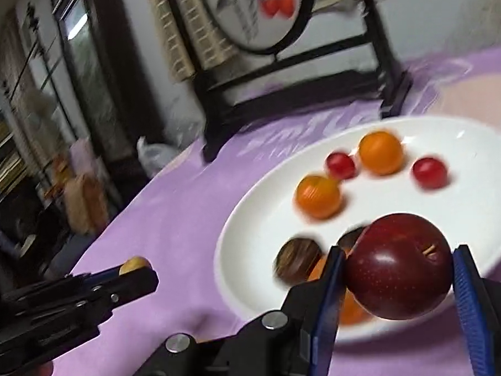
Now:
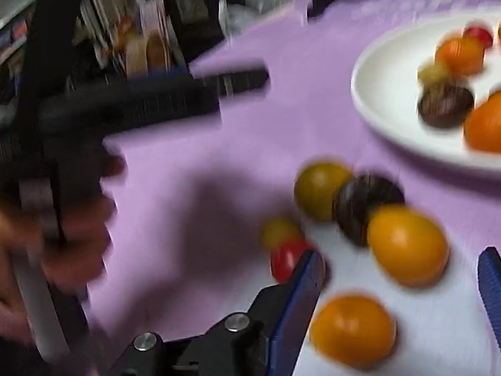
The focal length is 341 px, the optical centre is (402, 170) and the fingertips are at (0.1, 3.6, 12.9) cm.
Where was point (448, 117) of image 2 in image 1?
[299, 275]
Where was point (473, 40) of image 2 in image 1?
[332, 171]
